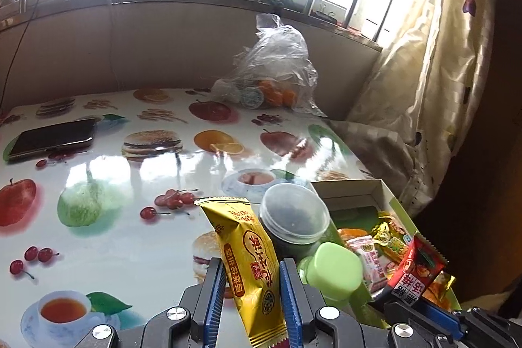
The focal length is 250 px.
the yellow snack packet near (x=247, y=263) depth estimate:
0.107 metres
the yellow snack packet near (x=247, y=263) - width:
0.026 metres
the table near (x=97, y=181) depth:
0.276 metres
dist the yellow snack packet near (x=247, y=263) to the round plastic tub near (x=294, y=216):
0.131 metres
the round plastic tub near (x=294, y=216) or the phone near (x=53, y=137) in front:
the round plastic tub
